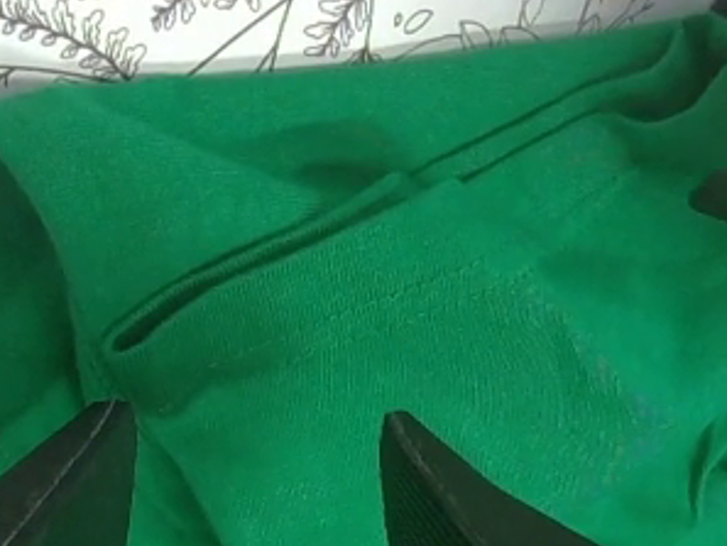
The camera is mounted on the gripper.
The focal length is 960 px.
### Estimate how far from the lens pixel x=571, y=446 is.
19.5 cm

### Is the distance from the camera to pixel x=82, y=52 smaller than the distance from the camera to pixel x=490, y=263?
yes

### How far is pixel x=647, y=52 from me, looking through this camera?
21.1 cm

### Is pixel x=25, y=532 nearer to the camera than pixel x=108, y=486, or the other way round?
pixel x=25, y=532

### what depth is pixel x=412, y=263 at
16.6 cm

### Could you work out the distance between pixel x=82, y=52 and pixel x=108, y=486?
6.8 cm

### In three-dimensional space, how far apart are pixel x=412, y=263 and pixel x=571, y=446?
5.7 cm

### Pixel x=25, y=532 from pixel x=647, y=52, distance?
16.9 cm

